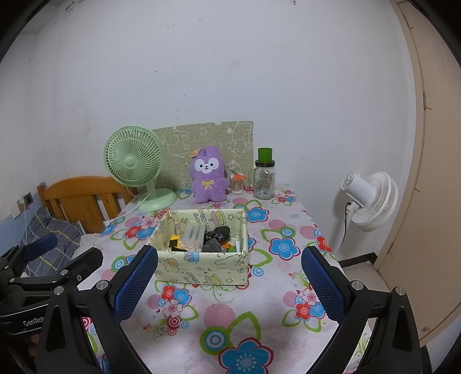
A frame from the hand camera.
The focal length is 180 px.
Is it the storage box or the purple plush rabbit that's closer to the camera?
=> the storage box
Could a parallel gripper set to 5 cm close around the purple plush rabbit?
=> nope
